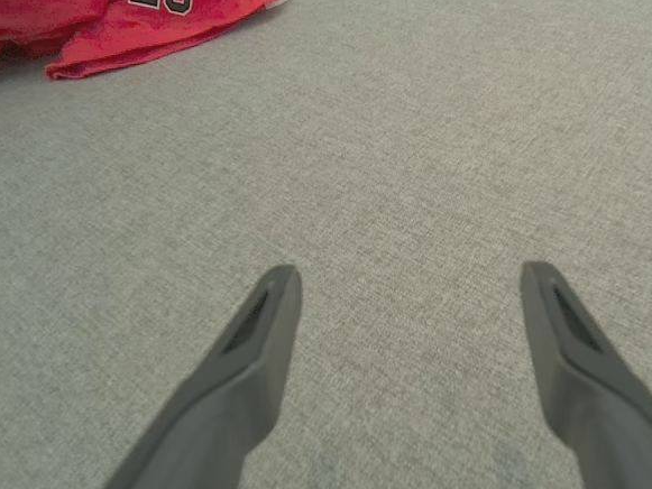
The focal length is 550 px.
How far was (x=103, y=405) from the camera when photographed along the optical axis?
0.187 metres

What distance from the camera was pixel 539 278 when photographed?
0.313 ft

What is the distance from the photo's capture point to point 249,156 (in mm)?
247

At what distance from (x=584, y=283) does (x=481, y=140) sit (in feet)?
0.261

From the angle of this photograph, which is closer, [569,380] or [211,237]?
[569,380]

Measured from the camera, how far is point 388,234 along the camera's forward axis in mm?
199

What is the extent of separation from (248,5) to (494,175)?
202 mm

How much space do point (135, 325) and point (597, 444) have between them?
0.167 meters

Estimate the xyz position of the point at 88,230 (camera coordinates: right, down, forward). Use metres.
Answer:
(-0.097, -0.006, 0.242)

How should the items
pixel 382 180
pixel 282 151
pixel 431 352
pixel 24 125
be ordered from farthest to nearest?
1. pixel 24 125
2. pixel 282 151
3. pixel 382 180
4. pixel 431 352

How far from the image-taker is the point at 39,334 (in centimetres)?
21.3

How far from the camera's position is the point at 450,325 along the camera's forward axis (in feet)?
0.552

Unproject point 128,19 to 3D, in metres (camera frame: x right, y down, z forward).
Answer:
(-0.115, -0.132, 0.337)

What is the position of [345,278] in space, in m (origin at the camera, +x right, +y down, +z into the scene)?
(0.007, 0.012, 0.190)

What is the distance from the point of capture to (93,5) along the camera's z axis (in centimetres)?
32.6

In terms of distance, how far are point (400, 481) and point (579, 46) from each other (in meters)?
0.223

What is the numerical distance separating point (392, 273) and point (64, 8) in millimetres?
252

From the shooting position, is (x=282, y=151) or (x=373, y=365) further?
(x=282, y=151)

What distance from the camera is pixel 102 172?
265 mm

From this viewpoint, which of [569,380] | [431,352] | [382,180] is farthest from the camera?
[382,180]

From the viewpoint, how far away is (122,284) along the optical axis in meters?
0.217

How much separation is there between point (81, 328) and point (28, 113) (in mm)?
166

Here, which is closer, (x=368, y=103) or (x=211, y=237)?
(x=211, y=237)
